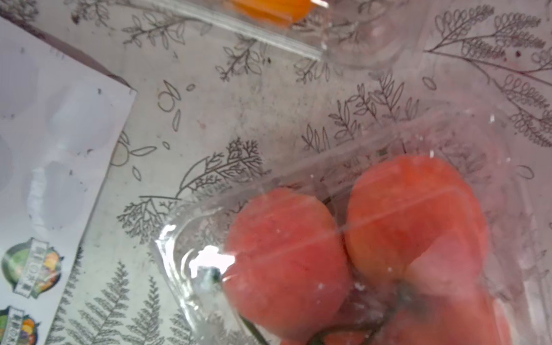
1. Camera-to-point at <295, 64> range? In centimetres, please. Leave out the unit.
11.9
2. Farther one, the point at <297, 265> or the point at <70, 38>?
point at <70, 38>
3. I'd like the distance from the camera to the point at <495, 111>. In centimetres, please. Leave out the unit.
11.2
